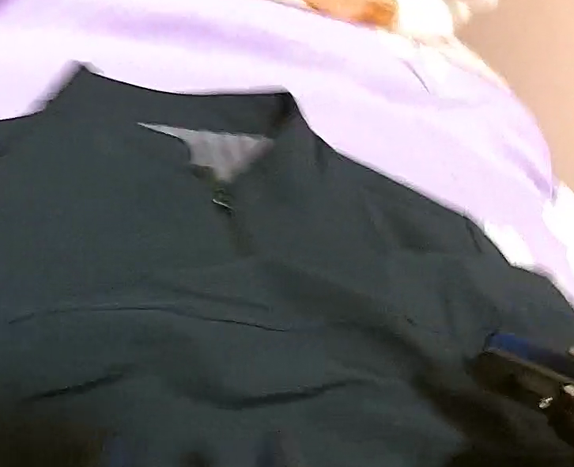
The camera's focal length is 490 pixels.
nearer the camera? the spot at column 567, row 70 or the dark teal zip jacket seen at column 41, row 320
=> It looks like the dark teal zip jacket seen at column 41, row 320 is nearer.
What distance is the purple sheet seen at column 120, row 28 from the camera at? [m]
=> 0.346 m from the camera.
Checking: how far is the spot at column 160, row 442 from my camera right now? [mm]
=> 154 mm or so.
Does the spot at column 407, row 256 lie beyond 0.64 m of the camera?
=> no
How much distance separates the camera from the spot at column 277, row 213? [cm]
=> It's roughly 28.7 cm from the lens.
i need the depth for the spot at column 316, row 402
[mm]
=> Somewhere near 200 mm.
